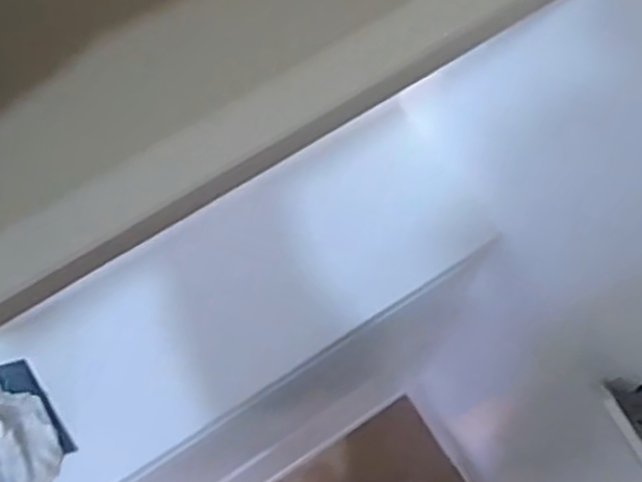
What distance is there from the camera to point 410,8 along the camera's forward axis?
0.33 meters

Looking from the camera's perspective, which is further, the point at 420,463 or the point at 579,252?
the point at 420,463

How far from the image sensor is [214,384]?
27.92 inches

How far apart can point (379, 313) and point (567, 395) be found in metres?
0.26

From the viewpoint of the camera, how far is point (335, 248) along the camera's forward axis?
28.71 inches

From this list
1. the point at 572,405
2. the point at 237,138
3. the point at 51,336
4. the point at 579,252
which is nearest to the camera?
the point at 237,138

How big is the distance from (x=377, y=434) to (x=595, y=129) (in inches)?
54.49

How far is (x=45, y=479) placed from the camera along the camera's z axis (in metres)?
0.66

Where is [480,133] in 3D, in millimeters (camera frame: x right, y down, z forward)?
(149, -100, 668)

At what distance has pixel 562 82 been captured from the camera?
535 millimetres

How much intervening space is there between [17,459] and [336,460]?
48.23 inches

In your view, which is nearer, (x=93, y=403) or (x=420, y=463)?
(x=93, y=403)

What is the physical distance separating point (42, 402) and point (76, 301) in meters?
0.10

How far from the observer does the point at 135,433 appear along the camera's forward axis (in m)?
0.69

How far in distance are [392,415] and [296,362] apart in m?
1.17

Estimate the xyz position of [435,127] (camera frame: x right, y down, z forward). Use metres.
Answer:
(0.111, -0.110, 0.697)

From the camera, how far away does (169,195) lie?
11.76 inches

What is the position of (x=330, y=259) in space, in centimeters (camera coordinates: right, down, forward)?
(1.0, 1.9, 72.9)

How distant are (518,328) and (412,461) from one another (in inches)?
42.20

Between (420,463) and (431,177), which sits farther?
(420,463)

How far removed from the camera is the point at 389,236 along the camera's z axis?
0.72 m

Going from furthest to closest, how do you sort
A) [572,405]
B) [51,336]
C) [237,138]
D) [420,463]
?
[420,463] > [572,405] > [51,336] > [237,138]

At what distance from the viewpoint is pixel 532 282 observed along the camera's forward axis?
2.401 ft
